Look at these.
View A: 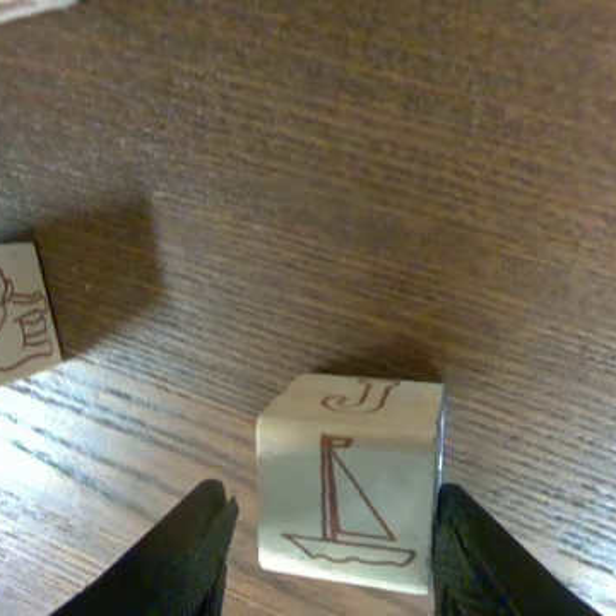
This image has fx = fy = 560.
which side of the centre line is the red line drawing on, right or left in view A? left
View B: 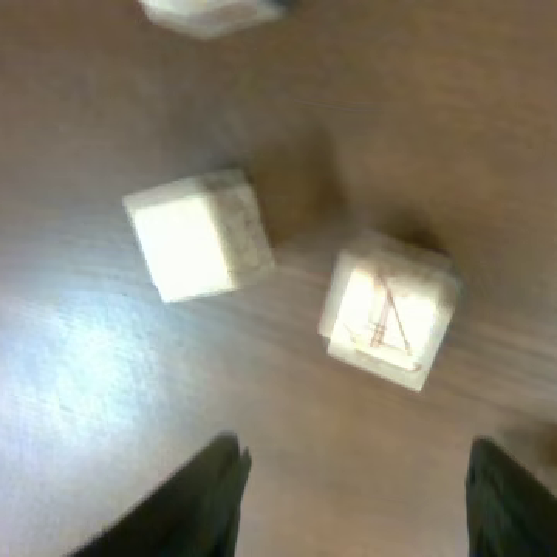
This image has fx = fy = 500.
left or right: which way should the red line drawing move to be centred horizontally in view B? left
